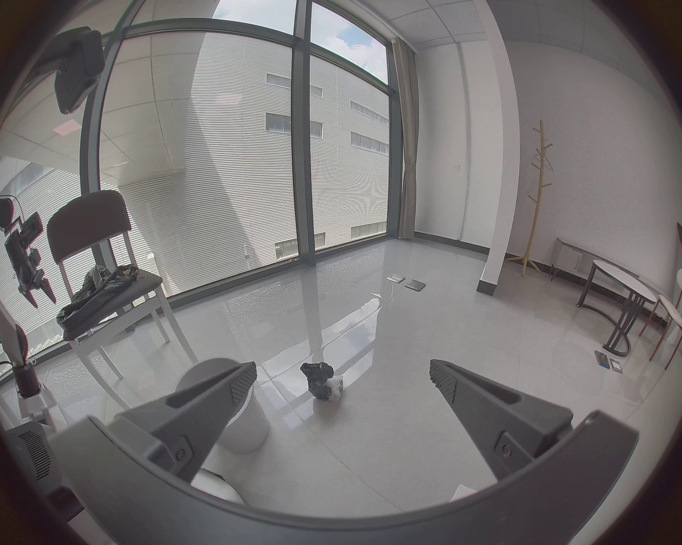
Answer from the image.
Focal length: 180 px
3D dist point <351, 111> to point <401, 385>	2321mm
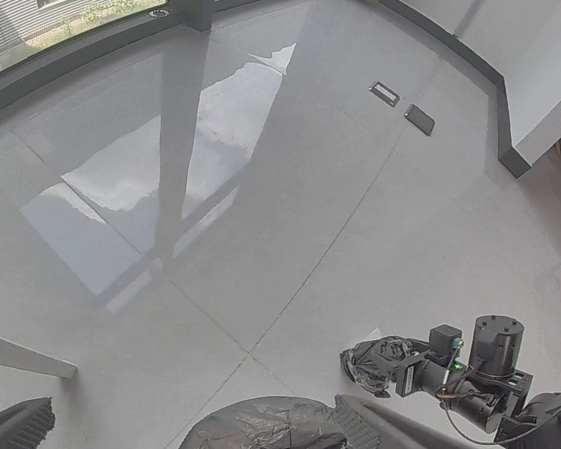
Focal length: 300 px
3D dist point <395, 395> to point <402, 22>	2359mm
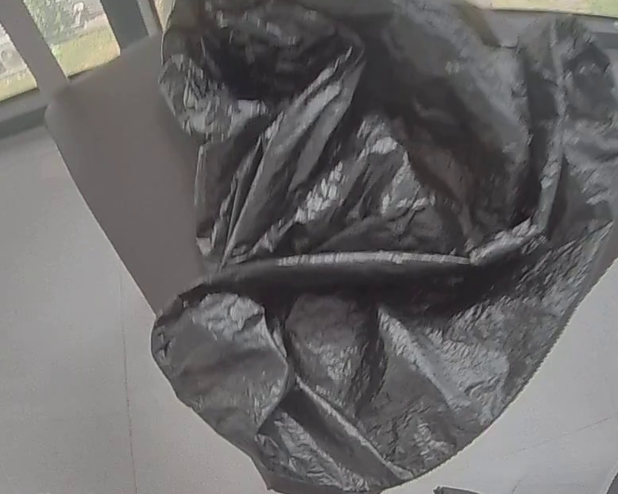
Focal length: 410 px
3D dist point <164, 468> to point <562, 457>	623mm
